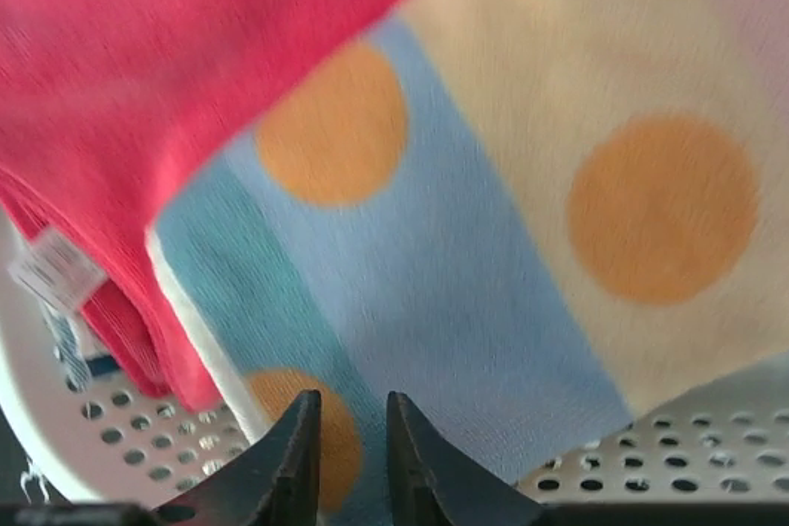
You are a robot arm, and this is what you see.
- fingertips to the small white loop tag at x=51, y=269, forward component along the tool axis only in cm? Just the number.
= 6.2
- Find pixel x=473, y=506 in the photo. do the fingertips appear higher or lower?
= higher
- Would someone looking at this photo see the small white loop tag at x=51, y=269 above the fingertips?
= yes
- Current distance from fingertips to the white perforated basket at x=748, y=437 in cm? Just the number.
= 11.5
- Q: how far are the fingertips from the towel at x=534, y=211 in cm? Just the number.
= 7.1
